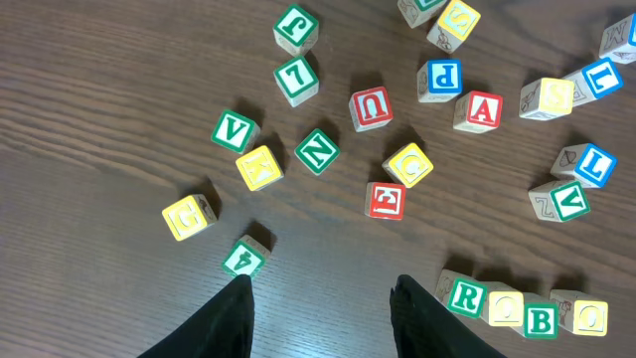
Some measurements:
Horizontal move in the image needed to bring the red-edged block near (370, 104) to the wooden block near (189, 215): left.
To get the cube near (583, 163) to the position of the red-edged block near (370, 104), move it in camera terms 0.190 m to the left, 0.051 m up and 0.002 m back.
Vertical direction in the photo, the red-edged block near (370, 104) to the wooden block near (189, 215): down.
